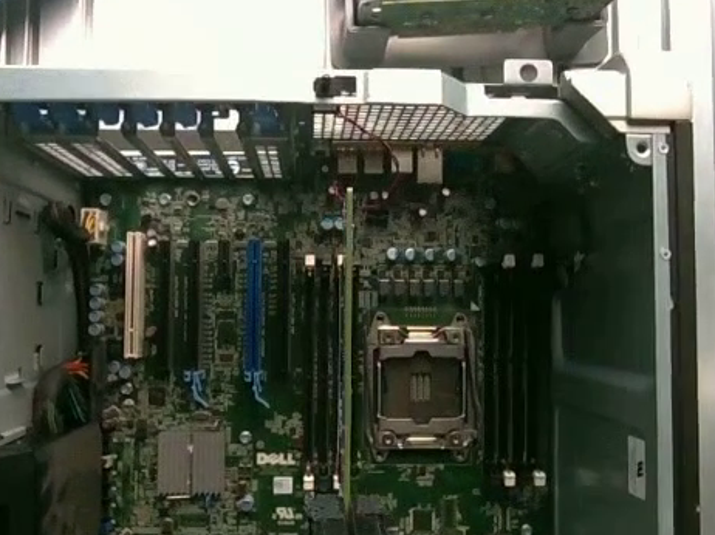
How far is the CPU socket from me, looking through this camera, in inches? No need to be exact. Number only. 17
Is the CPU socket small enough across to fit a 1.7 inches opening? Write 1 for yes and 0 for no. 0
